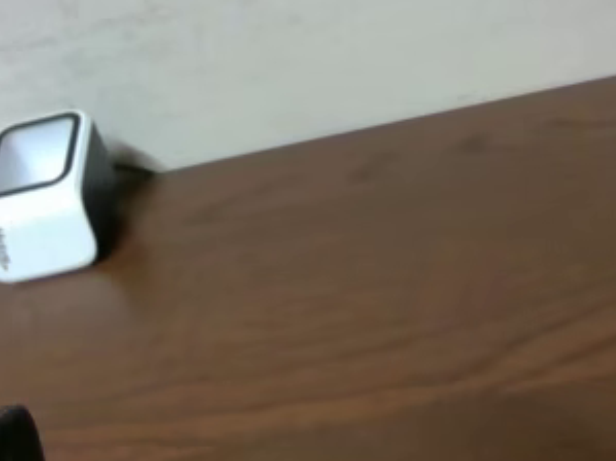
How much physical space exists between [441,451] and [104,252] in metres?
0.33

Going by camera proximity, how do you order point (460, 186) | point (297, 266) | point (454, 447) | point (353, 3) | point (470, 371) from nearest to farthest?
point (454, 447)
point (470, 371)
point (297, 266)
point (460, 186)
point (353, 3)

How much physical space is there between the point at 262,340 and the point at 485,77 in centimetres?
33.6

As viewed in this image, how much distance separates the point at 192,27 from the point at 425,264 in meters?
0.30

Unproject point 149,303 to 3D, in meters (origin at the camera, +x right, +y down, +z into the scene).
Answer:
(-0.104, 0.048, 0.456)

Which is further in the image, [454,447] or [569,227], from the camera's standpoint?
[569,227]

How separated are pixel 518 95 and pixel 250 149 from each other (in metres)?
0.25

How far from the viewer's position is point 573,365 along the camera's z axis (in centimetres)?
31.7

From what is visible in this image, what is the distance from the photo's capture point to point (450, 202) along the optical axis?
470 millimetres

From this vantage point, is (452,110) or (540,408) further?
(452,110)

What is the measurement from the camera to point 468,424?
0.30m

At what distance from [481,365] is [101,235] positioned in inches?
12.56

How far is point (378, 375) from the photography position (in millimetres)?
346

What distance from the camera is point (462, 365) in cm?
33.6

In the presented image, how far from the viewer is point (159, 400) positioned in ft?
1.23

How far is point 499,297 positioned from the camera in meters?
0.37

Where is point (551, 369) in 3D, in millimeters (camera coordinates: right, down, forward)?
(120, 68, 319)

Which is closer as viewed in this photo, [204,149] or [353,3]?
[353,3]

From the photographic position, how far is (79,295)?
0.49 meters

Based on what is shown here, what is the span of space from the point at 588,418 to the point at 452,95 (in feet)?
1.22

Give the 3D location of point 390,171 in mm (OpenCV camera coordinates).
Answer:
(67, -47, 532)

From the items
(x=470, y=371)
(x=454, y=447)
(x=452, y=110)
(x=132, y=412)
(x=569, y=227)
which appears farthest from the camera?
(x=452, y=110)

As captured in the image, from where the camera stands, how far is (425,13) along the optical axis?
22.06 inches
